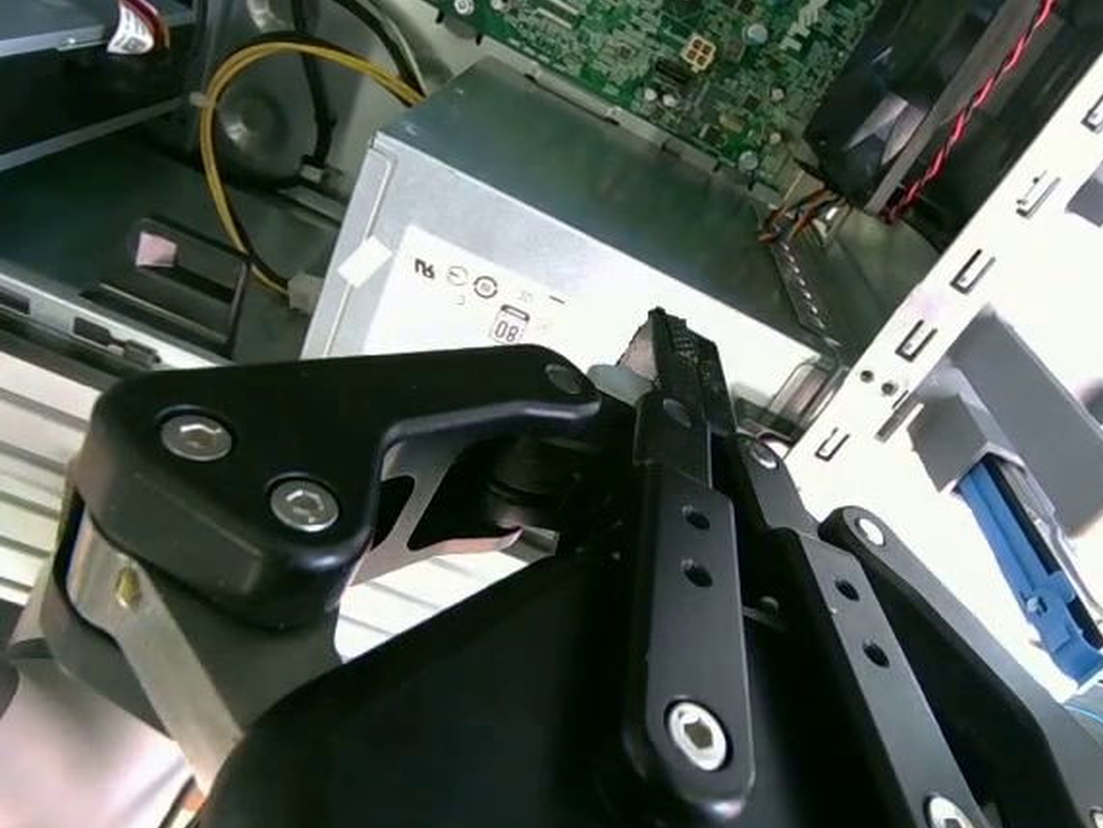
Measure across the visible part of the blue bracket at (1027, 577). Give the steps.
Actual span ≈ 2.1 cm
Edge pixels: (1011, 587), (1056, 561)
Span in pixels = √((1056 − 1011)² + (587 − 561)²) = 52 px
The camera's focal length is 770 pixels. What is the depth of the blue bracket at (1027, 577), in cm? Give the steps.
Distance = focal length × actual span ÷ span in pixels = 770 × 2.1 ÷ 52 = 31.1 cm
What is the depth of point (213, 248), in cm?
21.2
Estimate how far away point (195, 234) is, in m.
0.212
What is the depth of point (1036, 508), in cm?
34.0
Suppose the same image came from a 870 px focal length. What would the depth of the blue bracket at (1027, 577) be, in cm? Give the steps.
Distance = focal length × actual span ÷ span in pixels = 870 × 2.1 ÷ 52 = 35.1 cm
